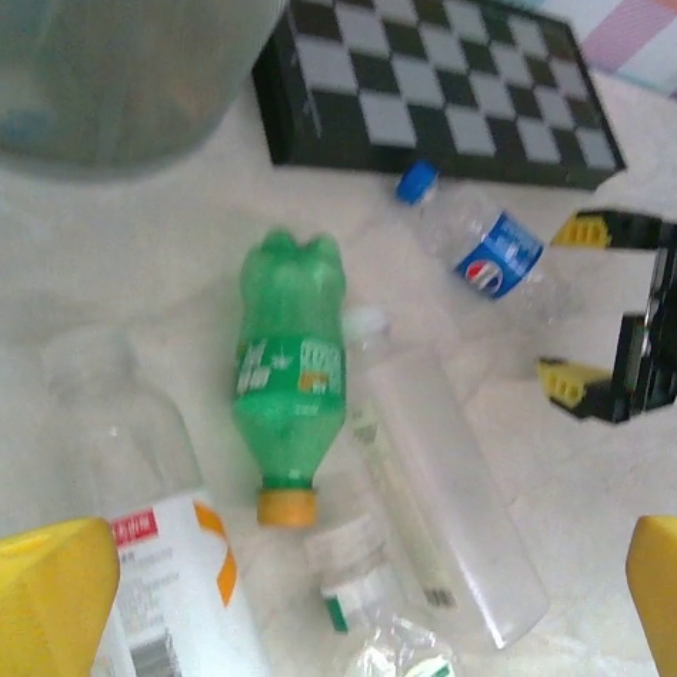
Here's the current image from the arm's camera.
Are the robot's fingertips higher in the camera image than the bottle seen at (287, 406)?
No

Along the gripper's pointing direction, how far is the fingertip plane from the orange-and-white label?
Roughly 77 millimetres

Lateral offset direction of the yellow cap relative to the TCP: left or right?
Left

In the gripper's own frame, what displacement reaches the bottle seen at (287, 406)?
40 millimetres to the left, 82 millimetres down, 168 millimetres forward

